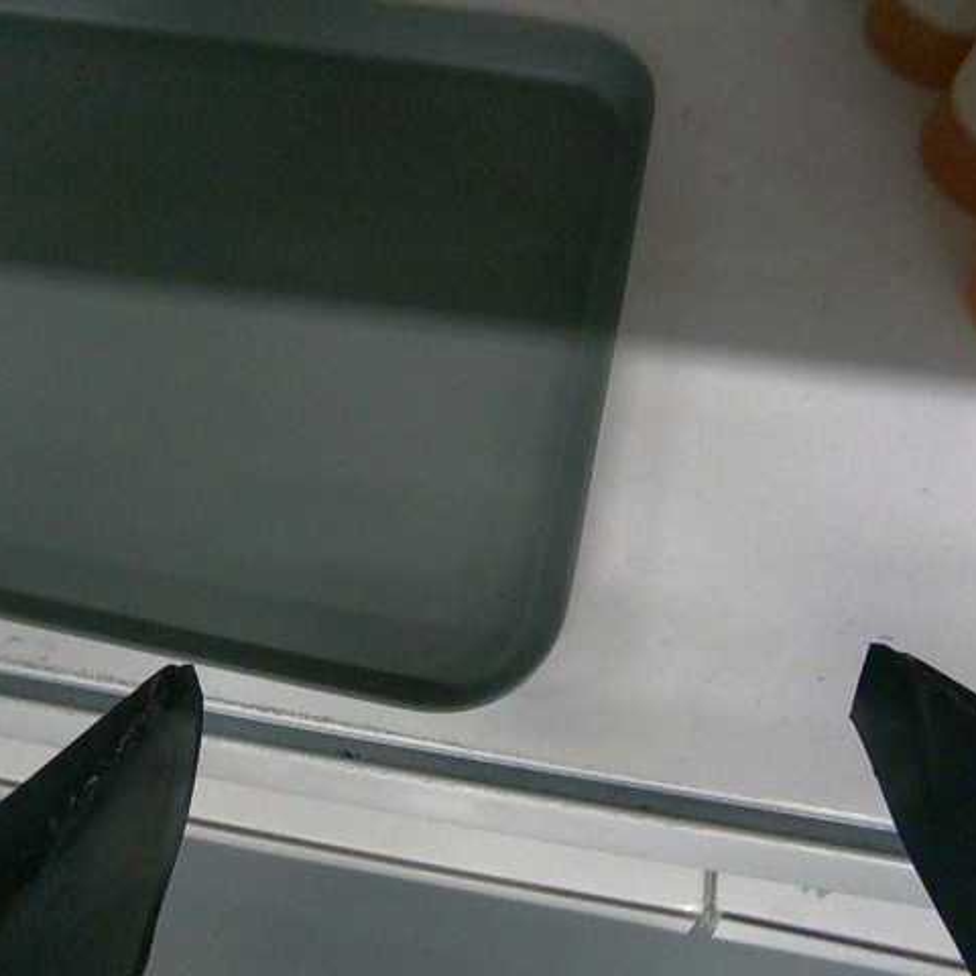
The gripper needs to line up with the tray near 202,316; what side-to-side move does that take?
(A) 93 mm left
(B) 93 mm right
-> (A) 93 mm left
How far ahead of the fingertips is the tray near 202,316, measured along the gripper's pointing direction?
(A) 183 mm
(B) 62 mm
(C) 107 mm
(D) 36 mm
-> (A) 183 mm
